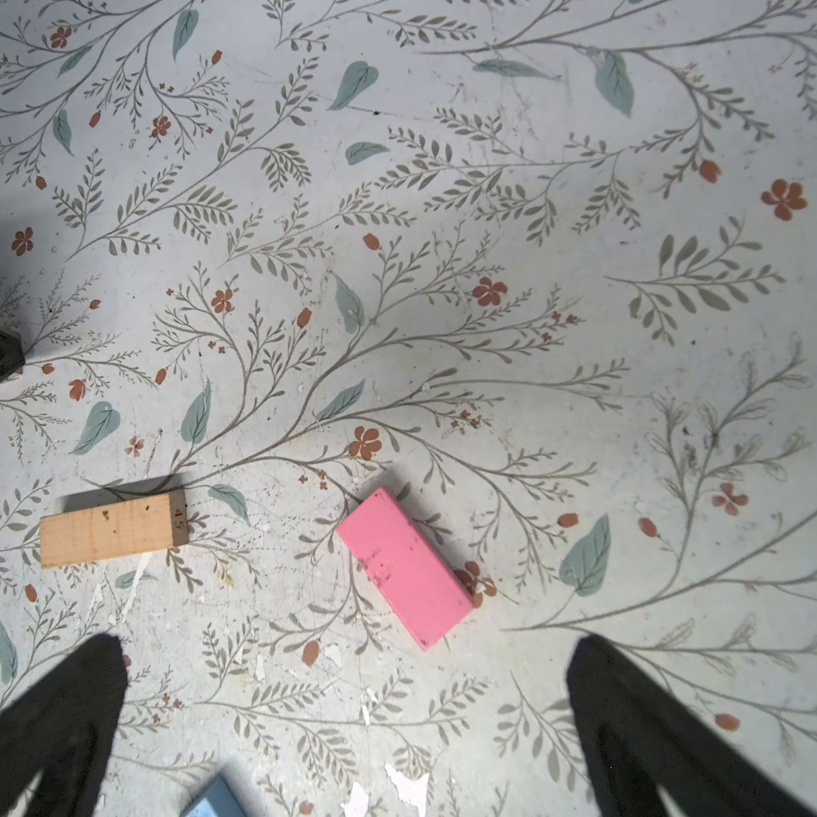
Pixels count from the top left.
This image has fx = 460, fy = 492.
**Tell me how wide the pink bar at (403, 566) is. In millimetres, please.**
29 millimetres

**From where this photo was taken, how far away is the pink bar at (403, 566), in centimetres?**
19.7 centimetres

